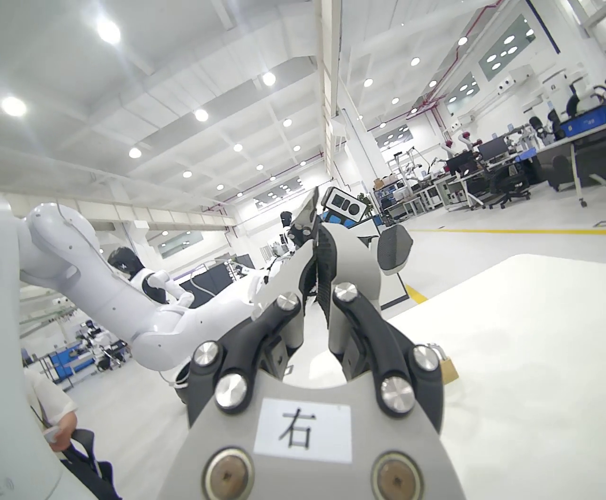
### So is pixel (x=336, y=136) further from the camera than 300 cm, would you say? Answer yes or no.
yes

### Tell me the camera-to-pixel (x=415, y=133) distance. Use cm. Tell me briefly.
Around 644 cm.

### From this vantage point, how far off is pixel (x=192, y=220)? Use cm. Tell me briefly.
Roughly 604 cm.

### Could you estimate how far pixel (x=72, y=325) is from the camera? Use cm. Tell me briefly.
That's 401 cm.

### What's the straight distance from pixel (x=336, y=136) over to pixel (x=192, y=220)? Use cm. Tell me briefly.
That's roughly 435 cm.

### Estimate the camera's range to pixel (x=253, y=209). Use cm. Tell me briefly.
About 651 cm from the camera.

